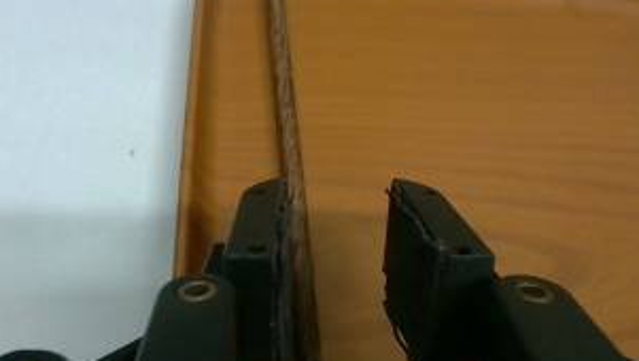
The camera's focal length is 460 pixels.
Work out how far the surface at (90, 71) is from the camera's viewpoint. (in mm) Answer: Roughly 152 mm from the viewpoint.
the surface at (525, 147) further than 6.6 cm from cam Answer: Yes
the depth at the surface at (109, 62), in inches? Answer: Its depth is about 6.1 in.
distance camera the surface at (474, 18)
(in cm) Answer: It's roughly 19.2 cm from the lens.
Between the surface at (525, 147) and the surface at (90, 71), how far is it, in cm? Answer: Close to 14.8 cm.
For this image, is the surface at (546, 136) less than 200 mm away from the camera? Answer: Yes
